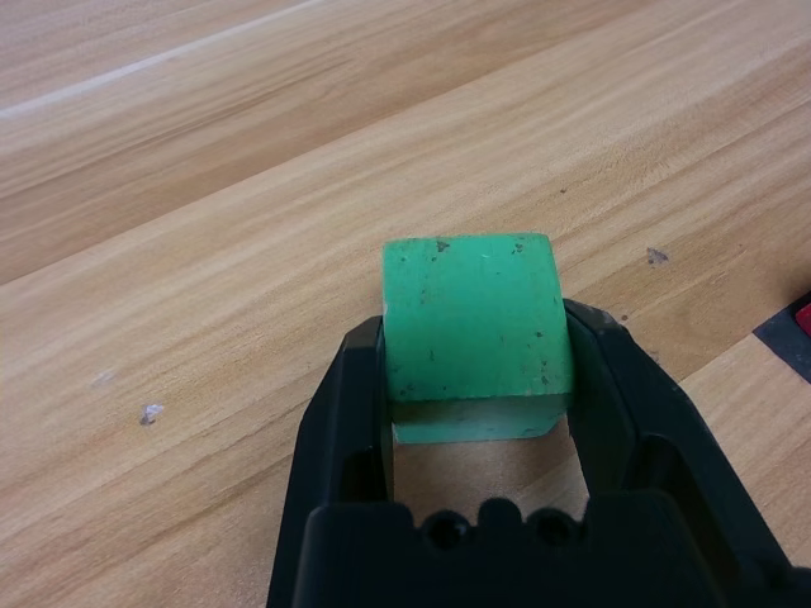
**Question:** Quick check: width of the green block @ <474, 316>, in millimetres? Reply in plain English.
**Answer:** Measured across, the green block @ <474, 316> comes to 39mm.

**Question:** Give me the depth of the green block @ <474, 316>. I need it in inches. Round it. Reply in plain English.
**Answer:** The depth of the green block @ <474, 316> is 4in.

